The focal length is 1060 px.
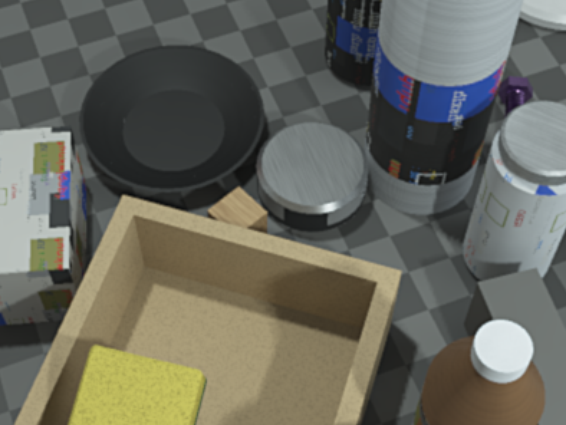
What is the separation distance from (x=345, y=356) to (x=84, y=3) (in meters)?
0.407

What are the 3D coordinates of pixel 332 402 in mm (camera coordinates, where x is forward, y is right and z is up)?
(735, 34, -132)

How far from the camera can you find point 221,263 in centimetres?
75.1

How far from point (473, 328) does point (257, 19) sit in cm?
34.5

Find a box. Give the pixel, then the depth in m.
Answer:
(29, 224), 0.727 m

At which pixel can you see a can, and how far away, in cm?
[312, 177], 79.9 cm

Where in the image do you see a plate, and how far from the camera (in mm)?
(171,118), 867 mm

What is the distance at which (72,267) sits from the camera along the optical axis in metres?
0.727

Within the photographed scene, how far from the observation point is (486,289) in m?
0.716

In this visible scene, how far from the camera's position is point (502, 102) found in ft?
2.895

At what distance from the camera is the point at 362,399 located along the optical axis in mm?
660

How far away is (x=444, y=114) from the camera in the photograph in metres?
0.717

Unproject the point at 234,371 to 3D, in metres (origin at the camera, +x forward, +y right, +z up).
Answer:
(0.748, -0.034, -0.112)

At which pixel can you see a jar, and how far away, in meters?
[529, 190], 0.676 meters

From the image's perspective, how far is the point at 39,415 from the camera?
2.141ft

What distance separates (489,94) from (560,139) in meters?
0.067

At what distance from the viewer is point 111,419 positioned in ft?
2.068
